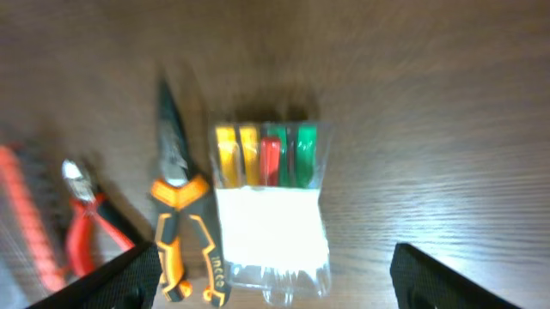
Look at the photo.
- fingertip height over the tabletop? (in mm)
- To bring its tips level with the tabletop, the hand must descend 93 mm.
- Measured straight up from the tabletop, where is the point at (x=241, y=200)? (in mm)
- The point at (x=241, y=200) is 32 mm above the tabletop.
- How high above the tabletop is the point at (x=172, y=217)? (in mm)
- Relative to the tabletop, the height of the point at (x=172, y=217) is 19 mm.
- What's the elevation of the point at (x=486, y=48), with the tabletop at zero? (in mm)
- Measured up from the tabletop, the point at (x=486, y=48) is at 0 mm.
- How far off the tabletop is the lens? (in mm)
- The lens's height over the tabletop is 171 mm.
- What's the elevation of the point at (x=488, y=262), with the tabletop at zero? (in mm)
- The point at (x=488, y=262) is 0 mm above the tabletop.
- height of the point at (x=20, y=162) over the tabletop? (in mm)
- Measured up from the tabletop, the point at (x=20, y=162) is at 18 mm.
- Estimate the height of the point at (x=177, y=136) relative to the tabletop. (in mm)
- Relative to the tabletop, the height of the point at (x=177, y=136) is 15 mm.
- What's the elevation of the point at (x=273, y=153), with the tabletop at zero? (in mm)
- Relative to the tabletop, the height of the point at (x=273, y=153) is 19 mm.
